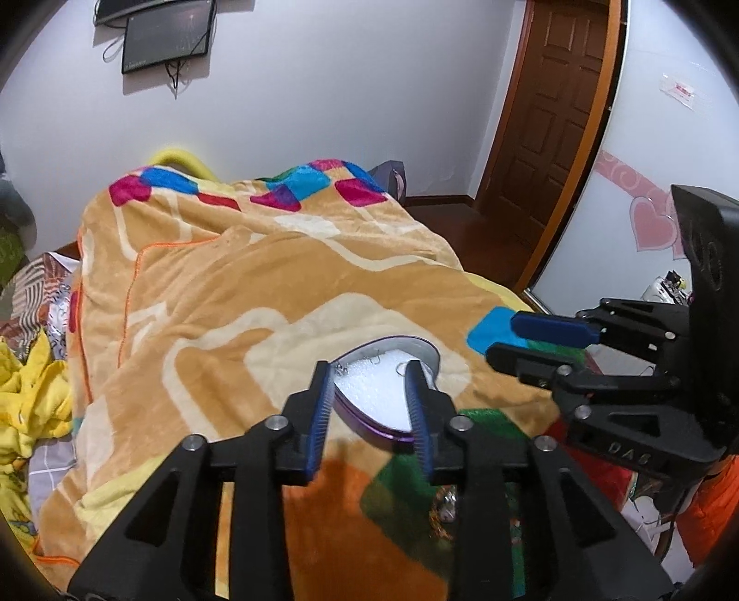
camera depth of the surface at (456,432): 7 centimetres
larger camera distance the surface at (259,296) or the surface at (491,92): The surface at (491,92)
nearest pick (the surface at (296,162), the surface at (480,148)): The surface at (296,162)
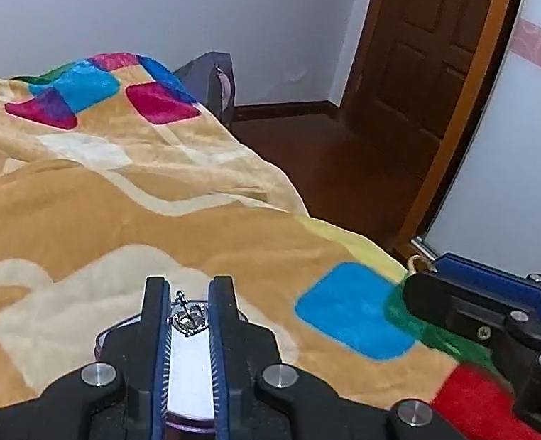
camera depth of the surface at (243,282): 35 centimetres
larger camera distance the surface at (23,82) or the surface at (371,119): The surface at (371,119)
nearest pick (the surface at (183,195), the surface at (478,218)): The surface at (183,195)
